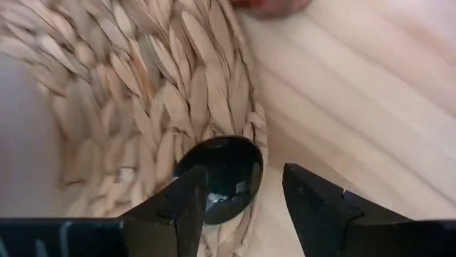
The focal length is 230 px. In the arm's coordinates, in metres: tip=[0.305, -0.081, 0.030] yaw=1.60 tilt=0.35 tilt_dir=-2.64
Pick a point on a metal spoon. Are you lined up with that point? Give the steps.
Metal spoon: at (222, 178)
Going straight down, the gripper lands at: (250, 161)
Offset right in the image ≈ -0.015 m
Offset up in the image ≈ -0.010 m
Image right, in the arm's axes = (cos(yaw), sin(yaw)) = (cos(1.60), sin(1.60)) = (-0.029, 1.000)
Image up, in the arm's axes = (-sin(yaw), cos(yaw)) = (-1.000, -0.029)
Move = offset right × image right + offset up × image up = -0.015 × (-0.029, 1.000) + (-0.010) × (-1.000, -0.029) = (0.010, -0.015) m
New position = tip + move = (0.305, -0.081) + (0.010, -0.015) = (0.315, -0.096) m
Length of the move = √(0.010² + (-0.015)²) = 0.018 m
Lined up (within 0.02 m)? 0.018 < 0.02, so yes
